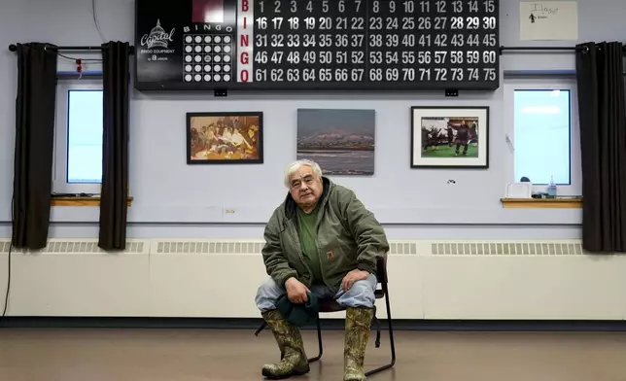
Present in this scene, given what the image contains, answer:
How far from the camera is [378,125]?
4336 mm

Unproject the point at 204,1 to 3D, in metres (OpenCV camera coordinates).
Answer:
(-0.75, -1.31, 4.24)

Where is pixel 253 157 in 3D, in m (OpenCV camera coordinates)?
(-0.42, -0.23, 4.34)

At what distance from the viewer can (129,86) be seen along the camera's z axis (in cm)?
438

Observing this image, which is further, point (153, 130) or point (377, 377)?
point (153, 130)

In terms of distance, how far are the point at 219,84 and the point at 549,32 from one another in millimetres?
2376

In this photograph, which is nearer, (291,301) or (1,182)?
(291,301)

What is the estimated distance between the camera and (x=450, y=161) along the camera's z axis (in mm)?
4305

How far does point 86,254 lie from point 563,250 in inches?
130

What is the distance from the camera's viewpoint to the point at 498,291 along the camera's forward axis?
4195 mm

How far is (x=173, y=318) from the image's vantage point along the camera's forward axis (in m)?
4.32

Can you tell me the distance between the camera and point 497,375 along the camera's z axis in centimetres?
303

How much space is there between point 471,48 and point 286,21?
50.8 inches

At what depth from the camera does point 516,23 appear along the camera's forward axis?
4379 millimetres

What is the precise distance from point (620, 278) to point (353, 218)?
7.61 ft

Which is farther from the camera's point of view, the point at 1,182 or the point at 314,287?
the point at 1,182

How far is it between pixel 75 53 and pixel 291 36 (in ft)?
5.16

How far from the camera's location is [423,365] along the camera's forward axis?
326 centimetres

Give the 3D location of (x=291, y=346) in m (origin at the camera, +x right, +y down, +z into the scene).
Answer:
(-0.11, 0.77, 3.01)

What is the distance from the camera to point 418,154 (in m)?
4.32

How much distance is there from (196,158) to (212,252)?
68 cm
